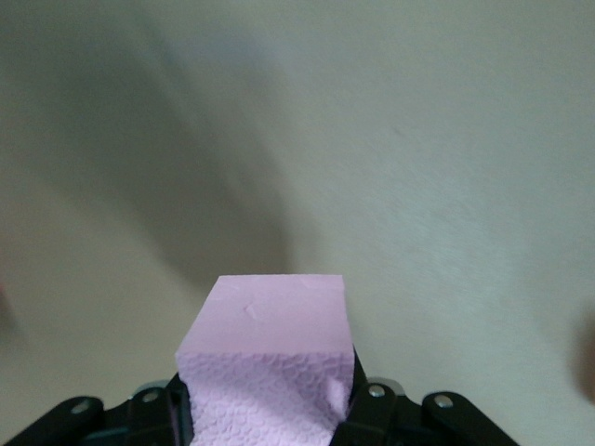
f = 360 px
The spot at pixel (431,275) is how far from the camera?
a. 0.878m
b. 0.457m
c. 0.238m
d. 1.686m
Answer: c
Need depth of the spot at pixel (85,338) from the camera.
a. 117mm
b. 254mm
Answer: b
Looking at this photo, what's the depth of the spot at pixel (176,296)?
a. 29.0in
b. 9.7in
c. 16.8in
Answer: b
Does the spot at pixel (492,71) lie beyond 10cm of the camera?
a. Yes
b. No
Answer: a
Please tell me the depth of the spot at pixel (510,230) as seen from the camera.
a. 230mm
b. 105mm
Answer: a
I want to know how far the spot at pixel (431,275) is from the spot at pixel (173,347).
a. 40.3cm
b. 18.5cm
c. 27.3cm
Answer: b
